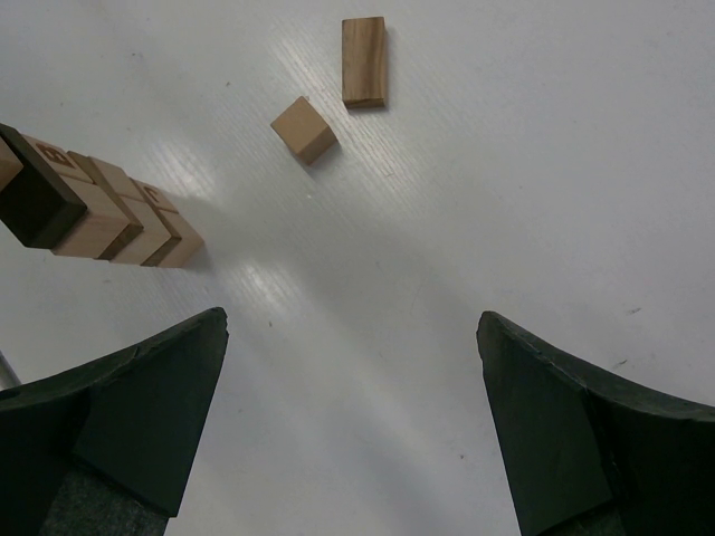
Q: In a top-to-bottom list of what's in the photo, would the longer block at (363,34) be placed ahead of the small cube at (308,136)?
Options: no | yes
A: yes
Q: Sweeping upward from the bottom border of the picture, would the small cube at (308,136) be reached before the longer block at (363,34)?
Options: no | yes
A: yes
